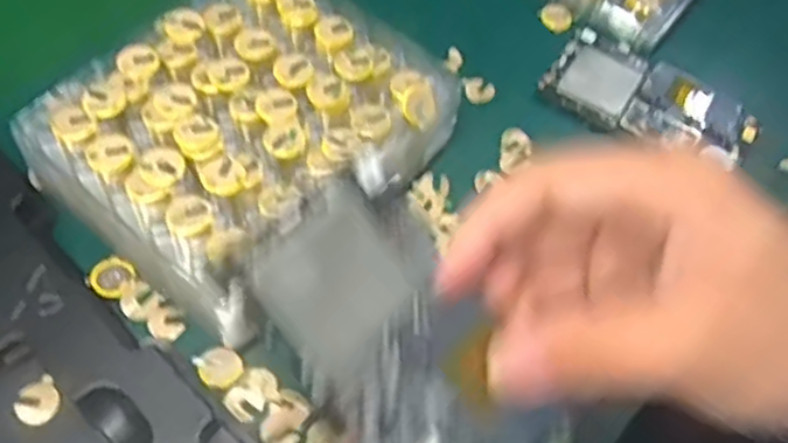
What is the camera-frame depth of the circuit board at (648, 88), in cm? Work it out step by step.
Opposite edges: (554, 61), (750, 146)
Actual size parallel to the image plane ≈ 13.0 cm
Apparent size = √((750 - 554)² + (146 - 61)²) = 214 px
Focal length ≈ 790 px
Depth = focal length × actual size / apparent size = 790 × 13.0 / 214 = 48.0 cm
